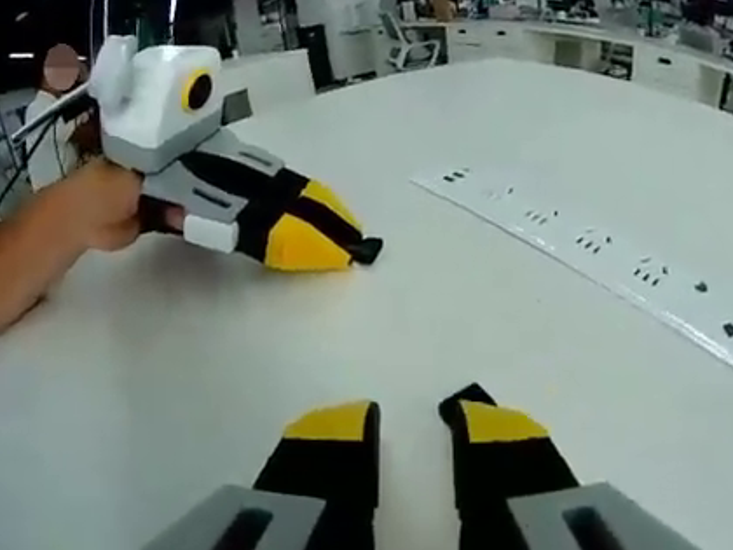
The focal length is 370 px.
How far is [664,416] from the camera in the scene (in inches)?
4.11

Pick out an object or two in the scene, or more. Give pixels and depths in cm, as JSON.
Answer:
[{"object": "long white power strip", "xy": [590, 248], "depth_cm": 19.0}, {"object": "white table", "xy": [171, 407], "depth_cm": 16.0}]

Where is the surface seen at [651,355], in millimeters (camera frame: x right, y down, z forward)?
(128, 41, 127)

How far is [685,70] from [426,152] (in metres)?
1.95

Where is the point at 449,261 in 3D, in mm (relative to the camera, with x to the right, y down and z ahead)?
(48, -8, 207)

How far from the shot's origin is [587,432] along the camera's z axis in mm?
113

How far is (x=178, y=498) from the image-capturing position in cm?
12.1

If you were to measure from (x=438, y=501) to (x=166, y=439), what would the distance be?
126mm

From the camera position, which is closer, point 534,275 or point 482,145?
point 534,275

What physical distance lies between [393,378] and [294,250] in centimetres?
9.5

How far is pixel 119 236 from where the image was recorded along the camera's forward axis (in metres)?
0.21

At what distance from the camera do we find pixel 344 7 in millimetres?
3778

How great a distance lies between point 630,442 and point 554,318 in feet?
0.24

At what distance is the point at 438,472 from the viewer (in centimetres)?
11.9

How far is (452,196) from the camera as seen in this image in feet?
0.86

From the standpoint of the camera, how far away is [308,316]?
0.19 meters

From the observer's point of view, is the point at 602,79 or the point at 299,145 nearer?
the point at 299,145

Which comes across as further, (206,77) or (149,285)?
(149,285)
